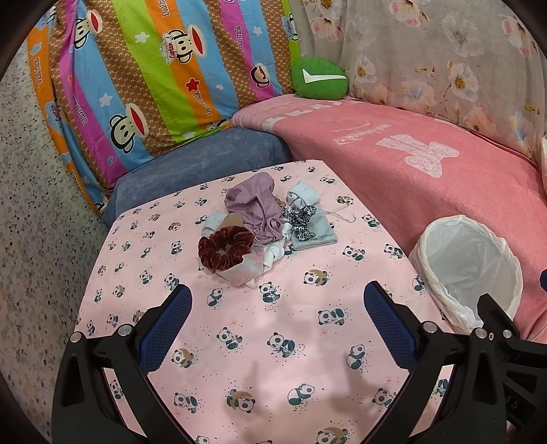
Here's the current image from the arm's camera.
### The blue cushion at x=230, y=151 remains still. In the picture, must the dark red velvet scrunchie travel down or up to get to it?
up

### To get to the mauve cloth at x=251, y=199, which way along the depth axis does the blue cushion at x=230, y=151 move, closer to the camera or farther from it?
closer

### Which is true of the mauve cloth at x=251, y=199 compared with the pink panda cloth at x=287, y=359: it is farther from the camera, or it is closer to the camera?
farther

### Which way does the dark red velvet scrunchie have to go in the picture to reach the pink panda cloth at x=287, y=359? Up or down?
down

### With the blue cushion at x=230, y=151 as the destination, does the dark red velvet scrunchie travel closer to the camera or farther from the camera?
farther

